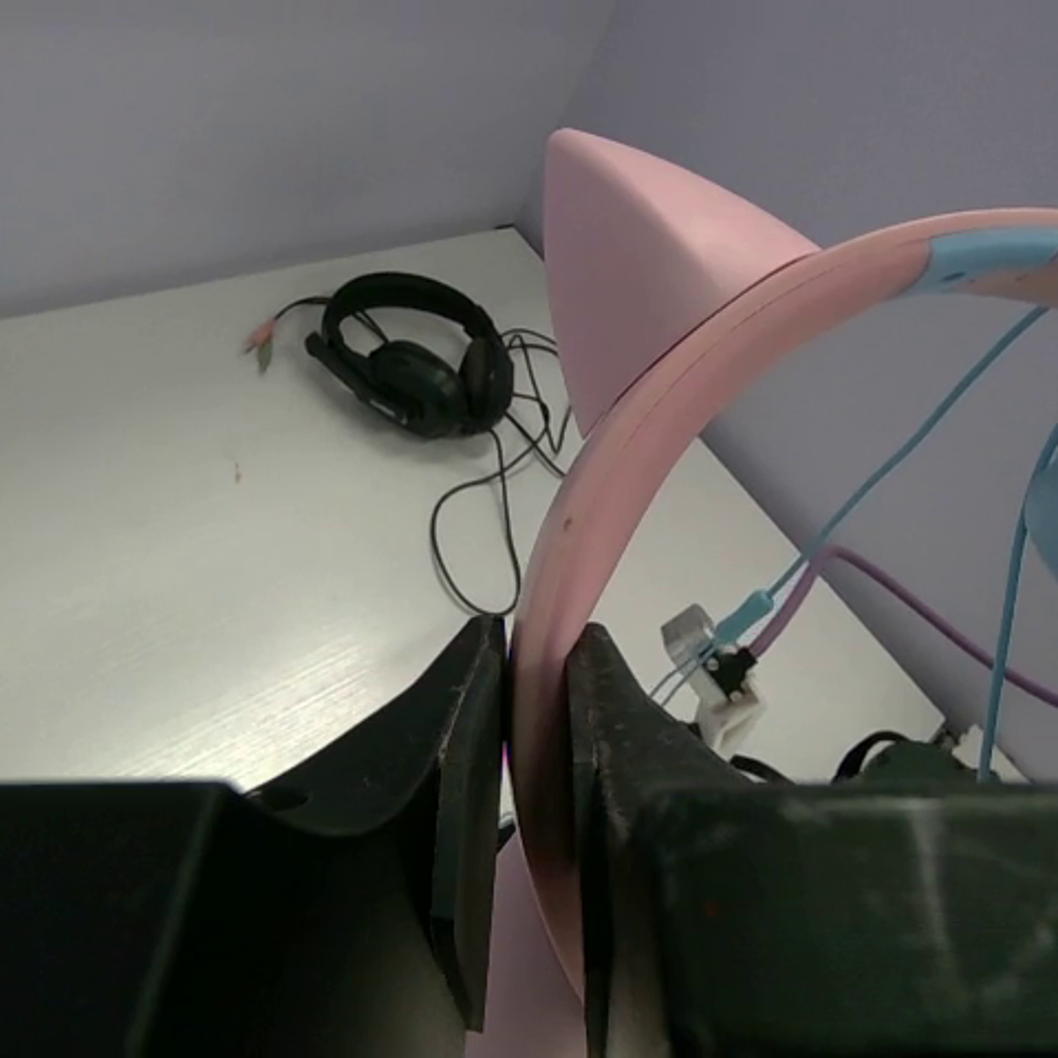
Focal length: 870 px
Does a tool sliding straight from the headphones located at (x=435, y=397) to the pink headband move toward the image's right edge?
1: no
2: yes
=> 2
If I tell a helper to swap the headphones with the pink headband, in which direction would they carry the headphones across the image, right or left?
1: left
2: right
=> 2
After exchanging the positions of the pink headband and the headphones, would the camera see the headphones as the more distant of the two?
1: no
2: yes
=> 1
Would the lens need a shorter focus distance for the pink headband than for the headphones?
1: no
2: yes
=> 2
